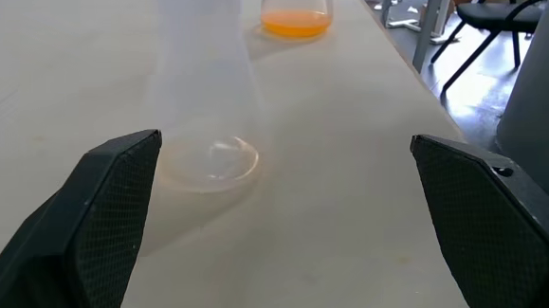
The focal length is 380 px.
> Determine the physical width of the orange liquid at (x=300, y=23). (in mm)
32 millimetres
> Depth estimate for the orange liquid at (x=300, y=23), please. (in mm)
452 millimetres
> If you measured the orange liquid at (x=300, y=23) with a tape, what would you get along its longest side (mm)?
84 millimetres
